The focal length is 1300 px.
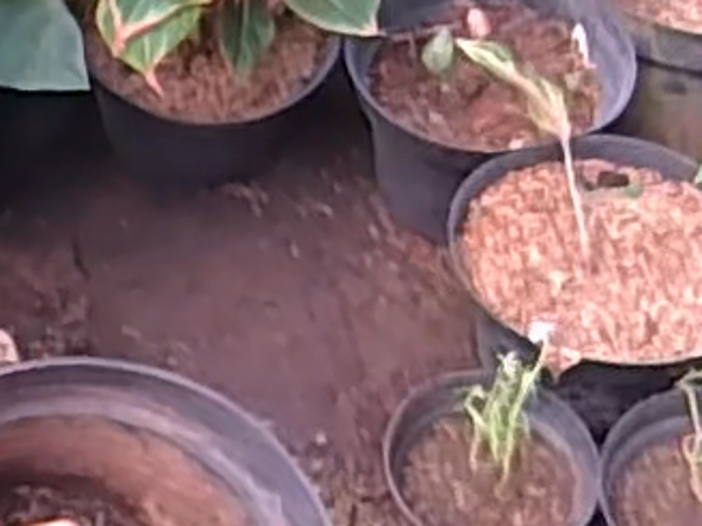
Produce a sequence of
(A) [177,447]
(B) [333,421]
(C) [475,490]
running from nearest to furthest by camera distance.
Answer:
1. (A) [177,447]
2. (C) [475,490]
3. (B) [333,421]

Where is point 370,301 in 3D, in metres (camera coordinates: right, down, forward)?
(0.018, 0.035, 1.194)

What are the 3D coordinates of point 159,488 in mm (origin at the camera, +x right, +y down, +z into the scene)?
(-73, 87, 497)

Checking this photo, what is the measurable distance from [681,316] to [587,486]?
15.4 centimetres

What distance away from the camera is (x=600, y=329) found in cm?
98.4

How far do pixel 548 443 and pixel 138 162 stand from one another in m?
0.51

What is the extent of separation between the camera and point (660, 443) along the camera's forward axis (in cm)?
94.6

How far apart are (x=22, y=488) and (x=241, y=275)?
700 mm

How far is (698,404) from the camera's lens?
3.047 ft

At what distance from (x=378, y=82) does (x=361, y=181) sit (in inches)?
5.43

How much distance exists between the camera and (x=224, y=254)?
1213 mm

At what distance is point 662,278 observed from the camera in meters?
1.02

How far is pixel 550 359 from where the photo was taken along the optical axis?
37.03 inches

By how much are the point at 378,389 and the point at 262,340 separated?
0.371 ft

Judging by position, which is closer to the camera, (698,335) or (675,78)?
(698,335)

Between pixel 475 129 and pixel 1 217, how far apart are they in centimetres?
43.8

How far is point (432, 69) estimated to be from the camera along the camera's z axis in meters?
1.21

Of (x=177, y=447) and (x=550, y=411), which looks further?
(x=550, y=411)

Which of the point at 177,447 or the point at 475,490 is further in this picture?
the point at 475,490

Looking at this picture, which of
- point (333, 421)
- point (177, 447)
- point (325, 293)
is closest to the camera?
point (177, 447)

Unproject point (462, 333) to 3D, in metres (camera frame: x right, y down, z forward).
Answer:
(0.099, 0.063, 1.164)

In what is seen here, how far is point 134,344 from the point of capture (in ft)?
3.70

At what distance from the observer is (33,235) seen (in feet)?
3.87
